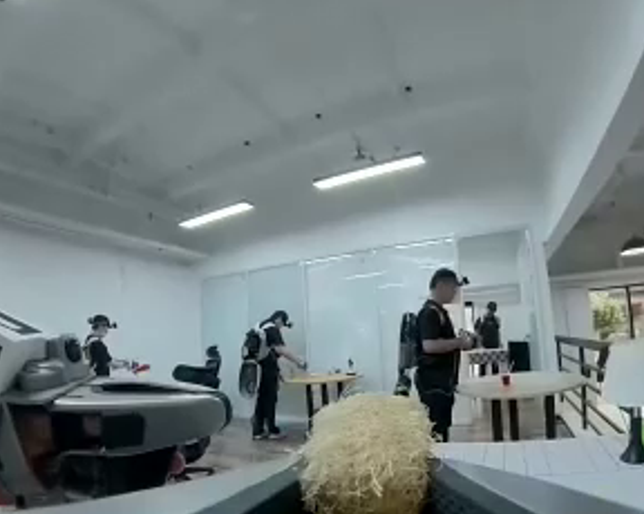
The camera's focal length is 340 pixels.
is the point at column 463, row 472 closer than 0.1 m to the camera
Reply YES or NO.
YES.
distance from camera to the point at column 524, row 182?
3.63 m.
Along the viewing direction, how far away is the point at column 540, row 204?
3.50 m.
